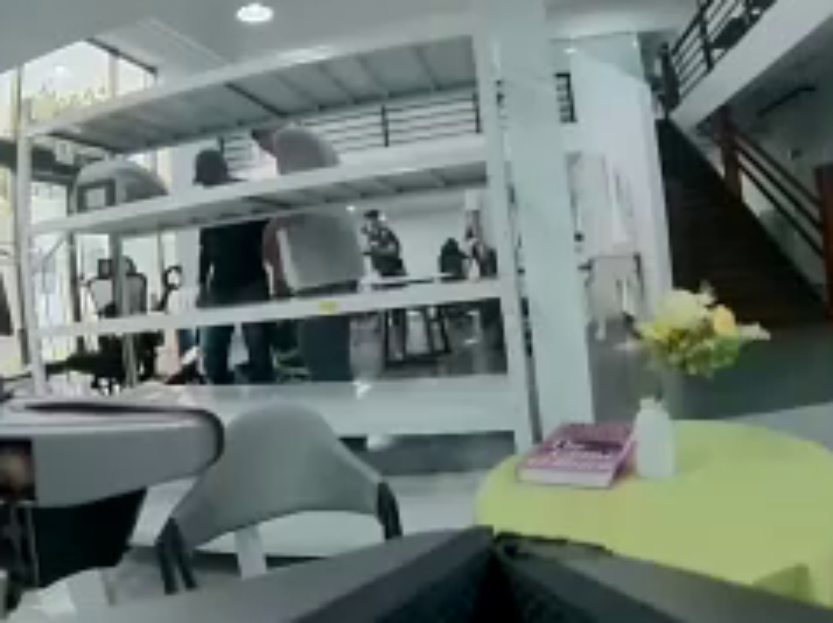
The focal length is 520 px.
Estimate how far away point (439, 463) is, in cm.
234.5
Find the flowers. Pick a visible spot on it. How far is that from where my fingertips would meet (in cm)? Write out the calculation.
Where the fingertips would meet: pixel (458, 505), depth: about 10.7 cm
Flowers: pixel (694, 334), depth: about 77.9 cm
Ahead = object depth - fingertip depth = 77.9 - 10.7 = 67.2 cm
Right of the fingertips: about 32.2 cm
Down from the fingertips: about 6.5 cm
Total distance = sqrt(ahead^2 + right^2 + down^2) = sqrt(67.2^2 + 32.2^2 + 6.5^2) = 74.8 cm
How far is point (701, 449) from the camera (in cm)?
91.9
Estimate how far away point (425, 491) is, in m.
2.115
